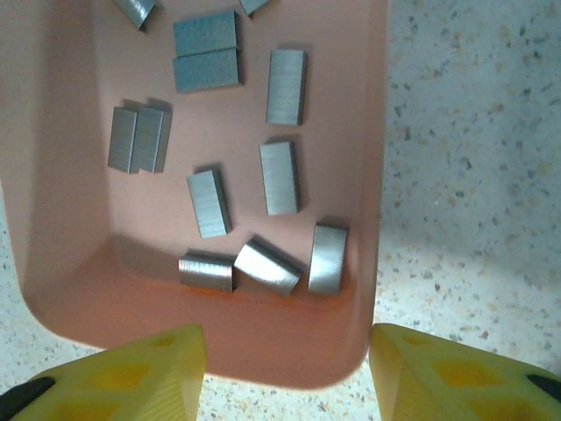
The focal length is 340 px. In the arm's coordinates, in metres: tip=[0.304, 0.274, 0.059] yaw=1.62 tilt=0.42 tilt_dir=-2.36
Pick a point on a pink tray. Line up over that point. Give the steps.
Pink tray: at (100, 234)
Spot straight below the gripper: (318, 284)
Error right in the picture ≈ -0.100 m
Error up in the picture ≈ 0.016 m
Picture right, in the arm's axes = (cos(yaw), sin(yaw)) = (cos(1.62), sin(1.62)) = (-0.049, 0.999)
Picture up, in the arm's axes = (-sin(yaw), cos(yaw)) = (-0.999, -0.049)
Move = error right × picture right + error up × picture up = -0.100 × (-0.049, 0.999) + 0.016 × (-0.999, -0.049) = (-0.011, -0.101) m
Goal = tip + move = (0.304, 0.274) + (-0.011, -0.101) = (0.293, 0.173) m
Distance to move = √((-0.011)² + (-0.101)²) = 0.102 m
Already lined up (within 0.02 m)? 0.102 ≥ 0.02, so no
